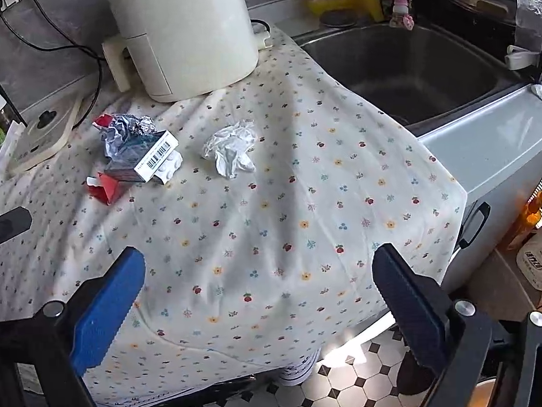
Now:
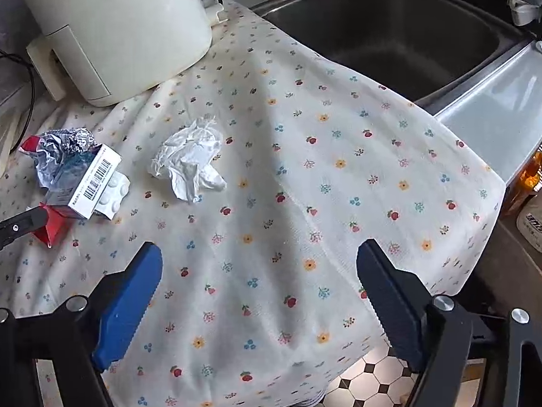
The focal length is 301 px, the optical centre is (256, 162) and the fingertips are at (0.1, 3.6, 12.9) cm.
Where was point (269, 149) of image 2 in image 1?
[289, 147]
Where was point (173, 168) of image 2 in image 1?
[219, 152]
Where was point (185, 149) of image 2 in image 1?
[229, 140]
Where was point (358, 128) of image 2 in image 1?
[356, 139]
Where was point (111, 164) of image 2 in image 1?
[170, 145]
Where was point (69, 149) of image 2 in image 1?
[134, 131]
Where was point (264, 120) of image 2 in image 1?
[289, 127]
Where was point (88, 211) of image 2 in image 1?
[148, 176]
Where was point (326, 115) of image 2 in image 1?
[334, 128]
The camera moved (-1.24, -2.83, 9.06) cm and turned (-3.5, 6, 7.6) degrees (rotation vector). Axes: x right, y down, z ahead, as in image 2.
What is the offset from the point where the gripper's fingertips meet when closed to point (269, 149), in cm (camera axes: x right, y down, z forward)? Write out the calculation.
Match in image 1: (289, 147)
Lens distortion: small
With the camera's turn undone = (289, 147) rotated by (3.5, -6, -7.6) degrees = (254, 127)
Disparity in y = 127 - 149 = -22 px
Pixels from centre = 127 - 162 = -35 px
Depth = (focal length × move down - pixels from centre × move ahead) / disparity = (301 × (-2.83) - (-35) × 9.06) / (-22) = (-851.83 - (-317.1)) / (-22) = -534.73 / (-22) = 24.3 cm
Right of the camera = (x - centre x) × depth / focal length = (269 - 256) × 24.3 / 301 = 1.0 cm
Down from the camera = (y - centre y) × depth / focal length = (149 - 162) × 24.3 / 301 = -1.0 cm
Offset = (right, down, depth) - fingertips = (1.0, -1.0, 24.3) - (0.1, 3.6, 12.9) = (0.9, -4.6, 11.4) cm
Would the fingertips close on that exact spot? no
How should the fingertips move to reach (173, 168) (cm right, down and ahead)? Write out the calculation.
Match in image 1: (219, 152)
Lens distortion: small
With the camera's turn undone = (219, 152) rotated by (3.5, -6, -7.6) degrees = (184, 140)
Disparity in y = 140 - 168 = -28 px
Pixels from centre = 140 - 162 = -22 px
Depth = (focal length × move down - pixels from centre × move ahead) / disparity = (301 × (-2.83) - (-22) × 9.06) / (-28) = (-851.83 - (-199.32)) / (-28) = -652.51 / (-28) = 23.3 cm
Right of the camera ≈ -6.6 cm
Down from the camera ≈ 0.5 cm
Offset = (right, down, depth) - fingertips = (-6.6, 0.5, 23.3) - (0.1, 3.6, 12.9) = (-6.7, -3.1, 10.4) cm
Would the fingertips close on that exact spot? no
